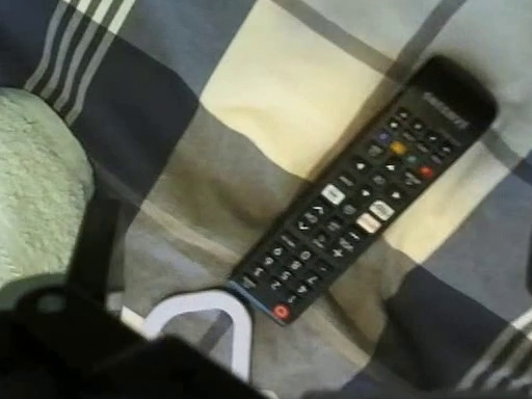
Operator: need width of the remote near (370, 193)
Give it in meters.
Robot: 0.043 metres
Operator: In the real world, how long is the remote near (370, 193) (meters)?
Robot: 0.174 metres
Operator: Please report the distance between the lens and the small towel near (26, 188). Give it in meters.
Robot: 0.435 metres
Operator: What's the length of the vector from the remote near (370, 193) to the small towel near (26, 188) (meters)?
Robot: 0.191 metres
